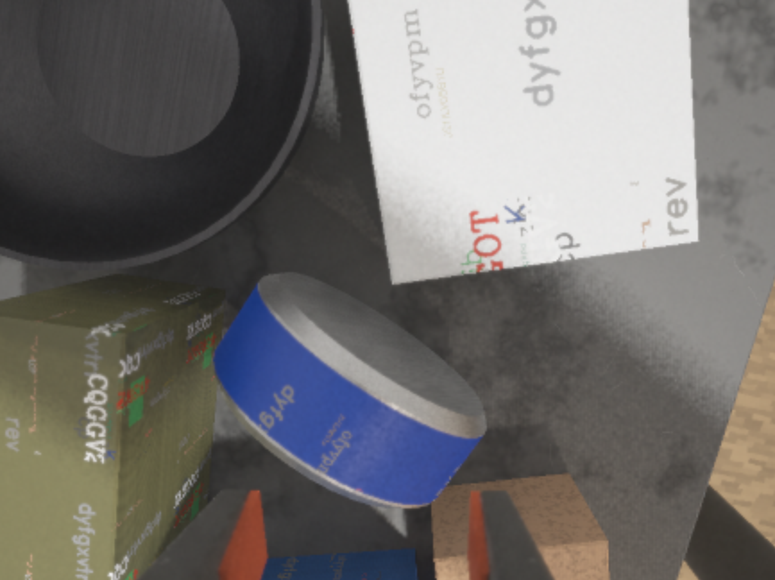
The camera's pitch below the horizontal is 82°.
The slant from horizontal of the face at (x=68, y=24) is 0°.
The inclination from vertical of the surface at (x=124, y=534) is 0°.
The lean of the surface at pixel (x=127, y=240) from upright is 26°.
